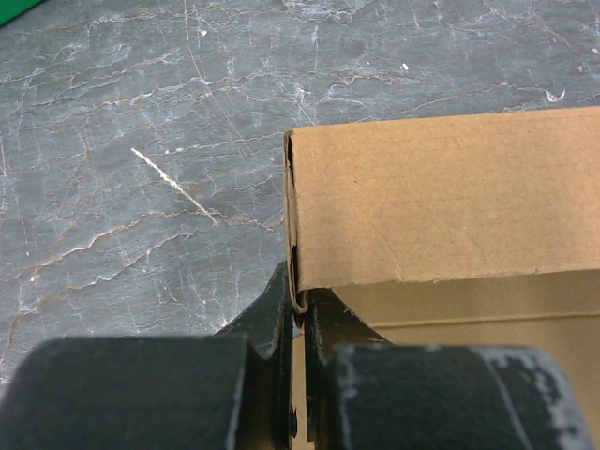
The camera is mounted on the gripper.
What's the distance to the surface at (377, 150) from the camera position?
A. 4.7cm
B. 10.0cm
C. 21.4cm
B.
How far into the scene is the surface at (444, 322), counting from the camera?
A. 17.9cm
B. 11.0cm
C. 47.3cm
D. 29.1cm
A.
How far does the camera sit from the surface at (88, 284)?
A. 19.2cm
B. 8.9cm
A.
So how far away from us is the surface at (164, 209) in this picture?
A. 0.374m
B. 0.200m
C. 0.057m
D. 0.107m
B.
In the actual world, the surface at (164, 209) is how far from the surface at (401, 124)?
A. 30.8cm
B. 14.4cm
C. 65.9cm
B.
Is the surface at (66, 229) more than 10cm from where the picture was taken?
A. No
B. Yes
B.
